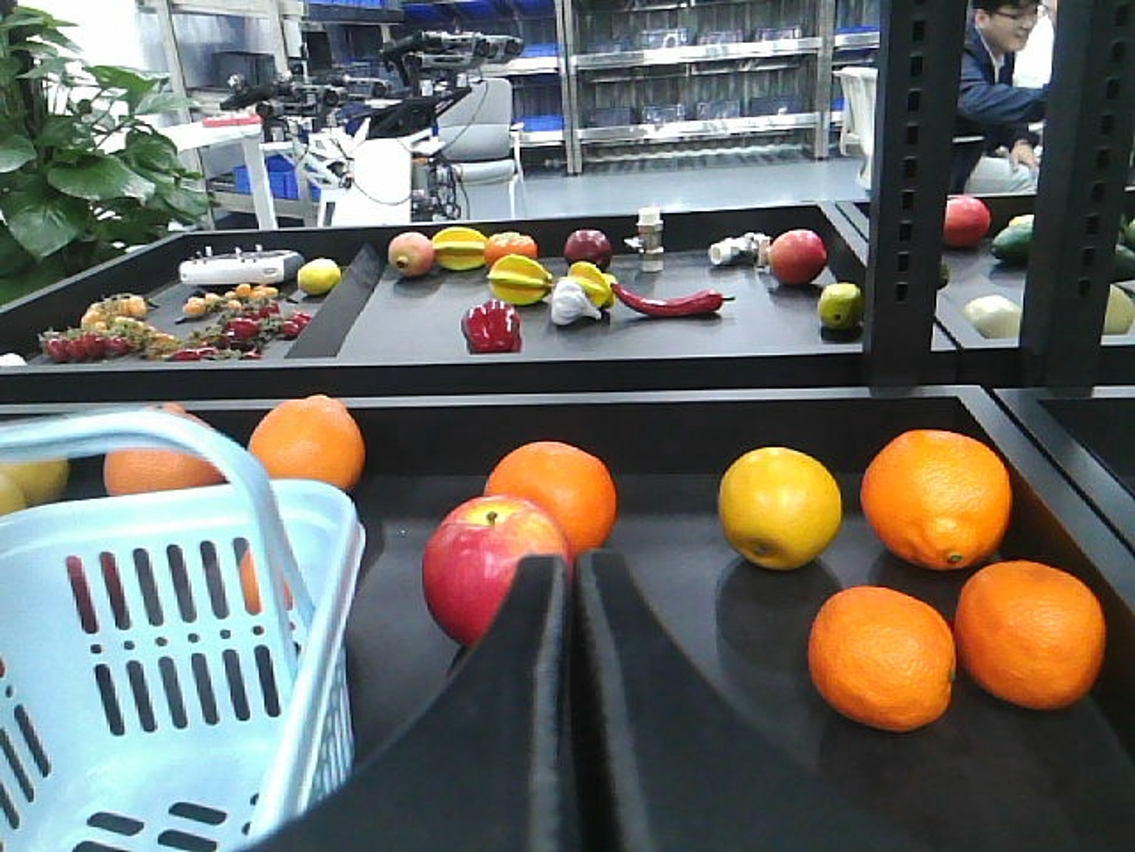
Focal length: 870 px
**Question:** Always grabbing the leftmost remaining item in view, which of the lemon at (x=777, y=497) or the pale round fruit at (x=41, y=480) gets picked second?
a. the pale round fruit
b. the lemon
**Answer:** b

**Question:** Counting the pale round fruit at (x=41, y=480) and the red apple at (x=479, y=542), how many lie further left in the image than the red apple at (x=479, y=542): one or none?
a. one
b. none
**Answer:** a

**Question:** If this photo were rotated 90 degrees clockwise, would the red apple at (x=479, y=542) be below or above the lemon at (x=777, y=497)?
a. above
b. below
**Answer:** a

